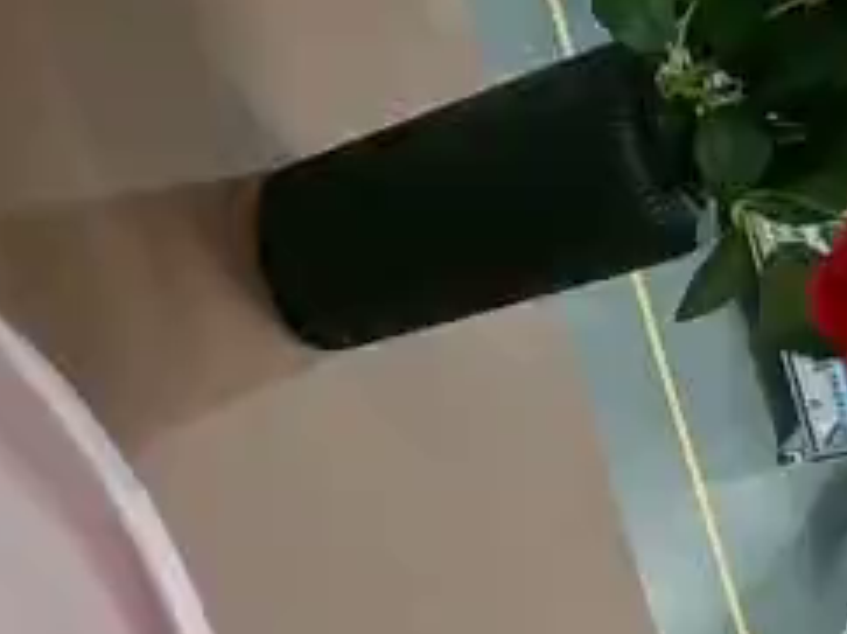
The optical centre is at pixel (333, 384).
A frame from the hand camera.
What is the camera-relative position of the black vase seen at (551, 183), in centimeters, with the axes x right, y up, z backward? (8.9, 8.2, -55.5)
